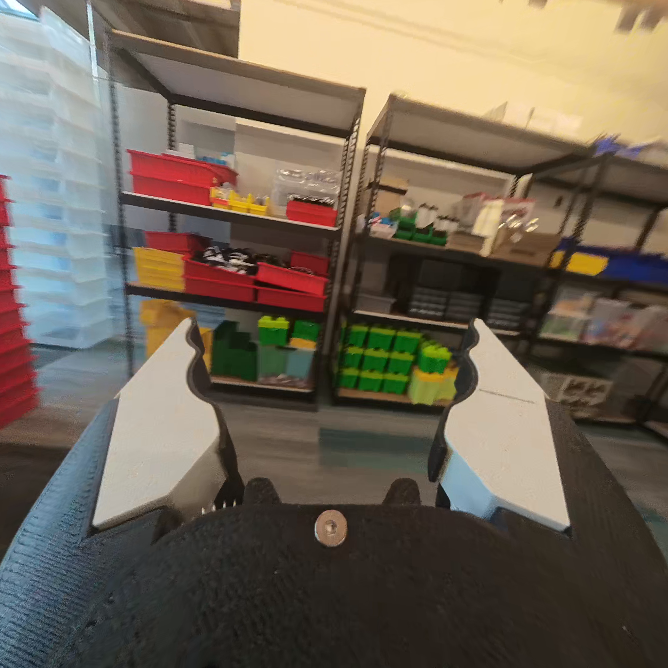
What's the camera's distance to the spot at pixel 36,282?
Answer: 1.97 m
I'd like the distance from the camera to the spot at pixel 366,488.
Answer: 1.35 m
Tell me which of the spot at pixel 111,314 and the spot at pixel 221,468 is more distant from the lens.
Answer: the spot at pixel 111,314
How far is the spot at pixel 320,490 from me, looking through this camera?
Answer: 1.30 m
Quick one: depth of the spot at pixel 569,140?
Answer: 1.53 m
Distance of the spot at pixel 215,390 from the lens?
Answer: 1.91 m
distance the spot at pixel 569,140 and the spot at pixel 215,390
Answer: 2.57 m
